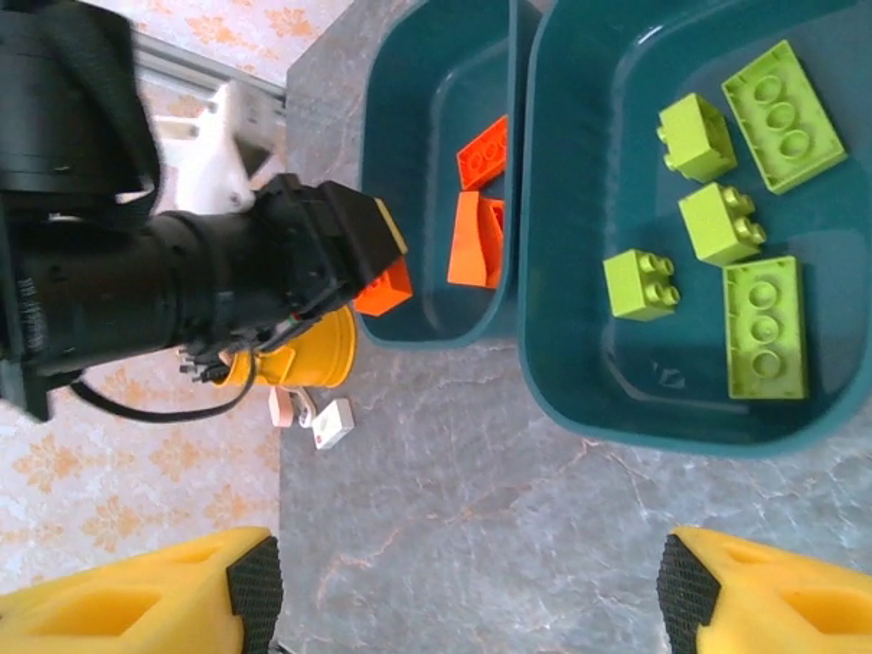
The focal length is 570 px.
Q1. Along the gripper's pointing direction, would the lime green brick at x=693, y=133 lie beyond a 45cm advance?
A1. No

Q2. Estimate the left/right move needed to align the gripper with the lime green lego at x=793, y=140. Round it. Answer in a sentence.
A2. Compared with the fingertips, the lime green lego at x=793, y=140 sits off to the side by 15cm right.

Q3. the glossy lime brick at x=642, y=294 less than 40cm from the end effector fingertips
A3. Yes

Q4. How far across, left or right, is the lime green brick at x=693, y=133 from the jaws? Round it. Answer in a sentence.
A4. To be in line with the lime green brick at x=693, y=133, the fingertips should slide 11cm right.

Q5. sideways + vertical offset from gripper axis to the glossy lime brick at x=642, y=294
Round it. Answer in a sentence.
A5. In the tool frame, pointing the fingers straight at the glossy lime brick at x=642, y=294 calls for a shift of 9cm right and 3cm down.

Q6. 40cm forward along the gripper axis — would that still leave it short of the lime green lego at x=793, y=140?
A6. No

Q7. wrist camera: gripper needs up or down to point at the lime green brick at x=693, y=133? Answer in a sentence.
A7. To aim directly at the lime green brick at x=693, y=133, the end effector must shift, in its own camera frame, up.

